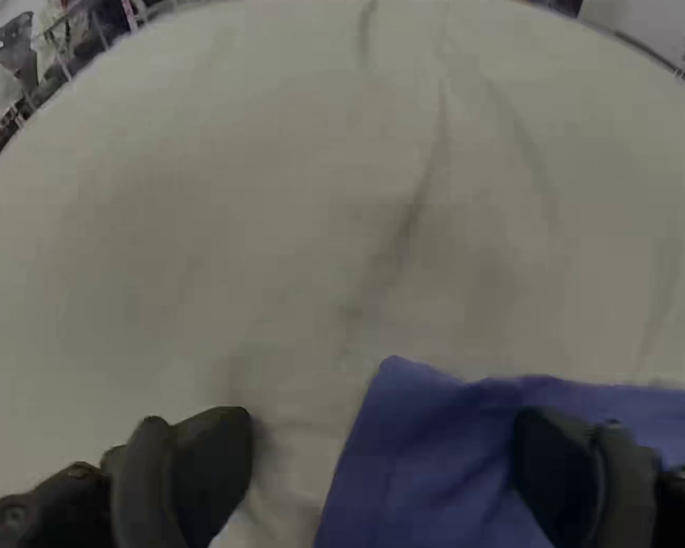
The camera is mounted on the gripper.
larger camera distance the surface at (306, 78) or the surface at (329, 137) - The surface at (306, 78)
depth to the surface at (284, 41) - 285 millimeters
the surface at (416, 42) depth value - 262 millimeters
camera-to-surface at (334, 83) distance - 216 millimeters
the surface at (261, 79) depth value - 234 millimeters
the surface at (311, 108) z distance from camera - 198 millimeters
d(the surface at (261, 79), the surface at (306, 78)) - 45 millimeters
